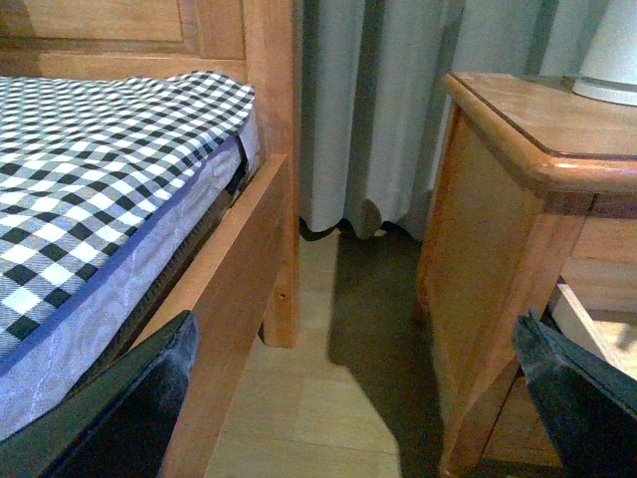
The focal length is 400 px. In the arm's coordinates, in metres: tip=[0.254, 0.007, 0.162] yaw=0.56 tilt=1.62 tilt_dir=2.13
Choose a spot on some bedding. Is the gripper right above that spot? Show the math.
Bedding: pixel (91, 149)
Spot straight below the gripper: below the picture
Offset right in the picture ≈ -0.174 m
Offset up in the picture ≈ 0.207 m
Picture right, in the arm's axes = (cos(yaw), sin(yaw)) = (cos(0.56), sin(0.56)) = (0.847, 0.531)
Picture up, in the arm's axes = (-sin(yaw), cos(yaw)) = (-0.531, 0.847)
Move = offset right * picture right + offset up * picture up = -0.174 * (0.847, 0.531) + 0.207 * (-0.531, 0.847) = (-0.257, 0.083) m
New position = tip + move = (0.254, 0.007) + (-0.257, 0.083) = (-0.003, 0.090) m
Length of the move = sqrt((-0.257)^2 + 0.083^2) = 0.270 m
Lined up (within 0.02 m)? 0.270 >= 0.02, so no
